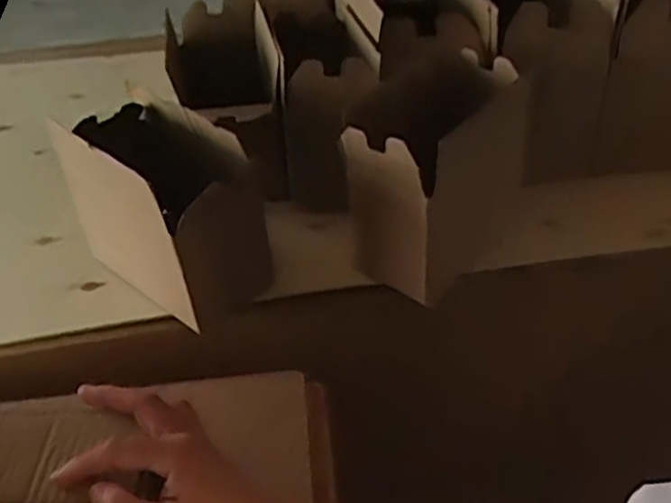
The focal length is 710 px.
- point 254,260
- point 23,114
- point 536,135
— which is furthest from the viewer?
point 23,114

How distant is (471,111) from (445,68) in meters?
0.080

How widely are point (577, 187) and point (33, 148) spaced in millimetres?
755

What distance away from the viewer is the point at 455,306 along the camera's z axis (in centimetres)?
86.6

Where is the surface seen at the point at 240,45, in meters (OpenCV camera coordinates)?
(-0.131, -0.285, 0.980)

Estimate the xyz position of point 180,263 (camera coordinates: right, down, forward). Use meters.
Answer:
(-0.141, 0.011, 0.644)

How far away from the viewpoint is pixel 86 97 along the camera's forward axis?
43.44 inches

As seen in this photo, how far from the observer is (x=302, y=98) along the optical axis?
2.599 ft

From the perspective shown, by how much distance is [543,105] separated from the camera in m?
0.800

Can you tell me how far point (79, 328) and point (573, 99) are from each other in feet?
1.953

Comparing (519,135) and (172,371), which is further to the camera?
(519,135)

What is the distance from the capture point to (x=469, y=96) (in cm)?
85.2

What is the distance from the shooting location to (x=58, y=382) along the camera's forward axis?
0.733m

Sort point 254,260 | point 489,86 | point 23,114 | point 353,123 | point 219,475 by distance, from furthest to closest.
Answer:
1. point 23,114
2. point 489,86
3. point 254,260
4. point 353,123
5. point 219,475

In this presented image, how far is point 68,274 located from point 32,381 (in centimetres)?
12.4

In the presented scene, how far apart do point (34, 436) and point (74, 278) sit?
1.185 feet

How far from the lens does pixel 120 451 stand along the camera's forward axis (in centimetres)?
40.5

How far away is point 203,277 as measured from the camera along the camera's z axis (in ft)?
2.207

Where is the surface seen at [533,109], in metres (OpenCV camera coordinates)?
(0.229, -0.164, 0.819)

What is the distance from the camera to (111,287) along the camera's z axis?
2.566 feet

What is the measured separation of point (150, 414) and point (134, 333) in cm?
30.7

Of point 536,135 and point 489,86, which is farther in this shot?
point 536,135

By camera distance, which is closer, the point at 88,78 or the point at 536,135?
the point at 536,135
